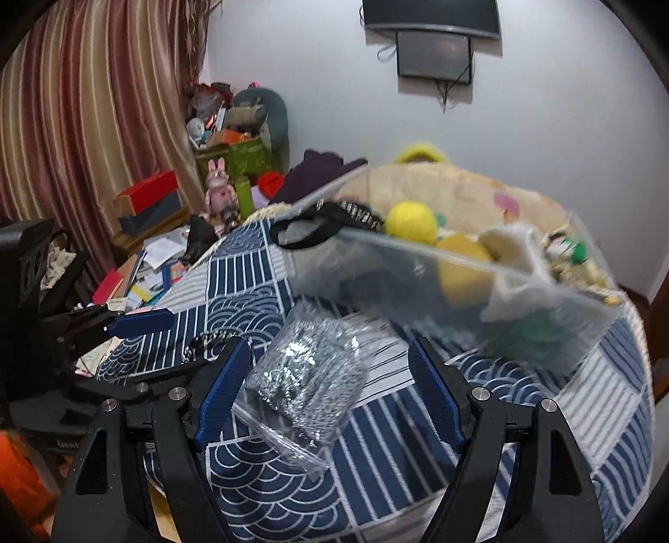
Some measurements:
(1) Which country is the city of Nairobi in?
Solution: Kenya
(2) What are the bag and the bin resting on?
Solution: They are on a surface covered with a navy and white patterned cloth.
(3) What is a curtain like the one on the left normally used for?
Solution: Covering a window
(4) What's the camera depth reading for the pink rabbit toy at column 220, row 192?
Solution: about 96.0 centimetres
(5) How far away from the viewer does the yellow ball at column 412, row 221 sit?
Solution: about 19.1 centimetres
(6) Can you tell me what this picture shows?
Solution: A robot gripper with blue pads reaches over a patterned cloth holding a clear bag of silvery material and a see-through bin of colourful items, with a curtain and clutter behind.
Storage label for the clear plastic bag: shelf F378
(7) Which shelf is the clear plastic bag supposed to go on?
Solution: The clear plastic bag should go on shelf F378.
